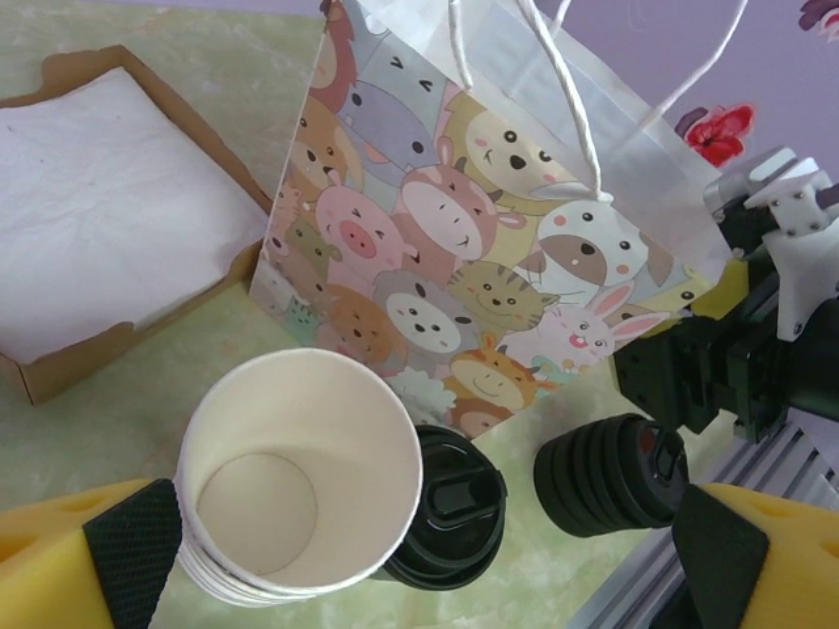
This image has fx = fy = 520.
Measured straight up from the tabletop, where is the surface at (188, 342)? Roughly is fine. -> Its height is 0 cm.
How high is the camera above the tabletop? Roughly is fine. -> It's 38 cm up.
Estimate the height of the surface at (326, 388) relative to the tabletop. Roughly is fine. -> It's 17 cm up.
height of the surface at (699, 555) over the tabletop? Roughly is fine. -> It's 32 cm up.
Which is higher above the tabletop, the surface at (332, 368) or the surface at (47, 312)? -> The surface at (332, 368) is higher.
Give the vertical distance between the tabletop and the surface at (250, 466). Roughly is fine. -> Its height is 9 cm.
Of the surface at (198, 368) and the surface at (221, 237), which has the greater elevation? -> The surface at (221, 237) is higher.
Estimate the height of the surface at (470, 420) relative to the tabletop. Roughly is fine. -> Its height is 7 cm.
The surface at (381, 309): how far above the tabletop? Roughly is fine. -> It's 12 cm up.
